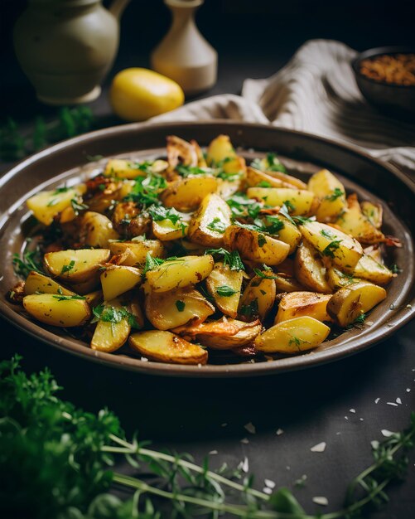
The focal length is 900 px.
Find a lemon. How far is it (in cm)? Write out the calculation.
Location: (143, 94)
Edge pixels: (109, 94), (184, 94)
Apparent span = 184 − 109 = 75 px
Real span ≈ 8.2 cm
Distance from the camera = focal length × real span ÷ apparent span = 900 × 8.2 ÷ 75 = 98.4 cm
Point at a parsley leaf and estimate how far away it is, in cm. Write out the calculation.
Location: (229, 258)
Edge pixels: (208, 249), (244, 268)
Apparent span = √((244 − 208)² + (268 − 249)²) = 41 px
Real span ≈ 3.1 cm
Distance from the camera = focal length × real span ÷ apparent span = 900 × 3.1 ÷ 41 = 68.0 cm
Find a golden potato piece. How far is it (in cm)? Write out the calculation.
Location: (166, 347)
Edge pixels: (129, 339), (207, 357)
Apparent span = √((207 − 129)² + (357 − 339)²) = 80 px
Real span ≈ 5.5 cm
Distance from the camera = focal length × real span ÷ apparent span = 900 × 5.5 ÷ 80 = 61.9 cm
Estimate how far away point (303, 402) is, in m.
0.632
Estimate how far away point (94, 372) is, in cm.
64.7
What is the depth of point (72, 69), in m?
1.004
